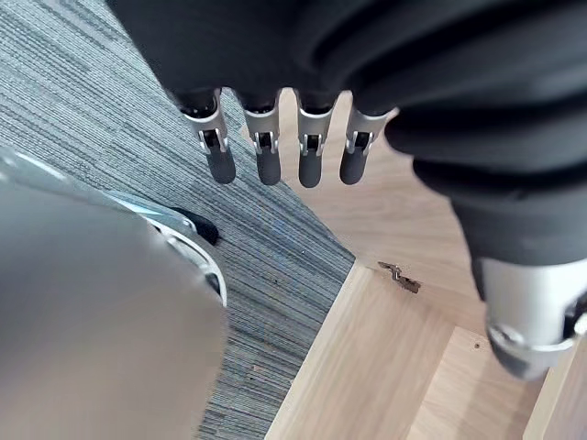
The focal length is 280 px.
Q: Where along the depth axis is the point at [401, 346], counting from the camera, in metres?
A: 0.717 metres
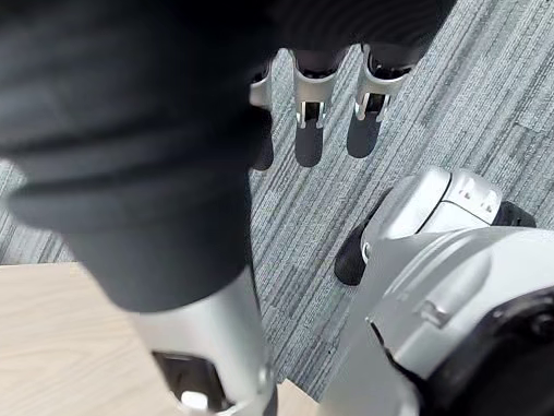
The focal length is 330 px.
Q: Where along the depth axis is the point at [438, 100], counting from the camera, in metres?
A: 0.579 metres
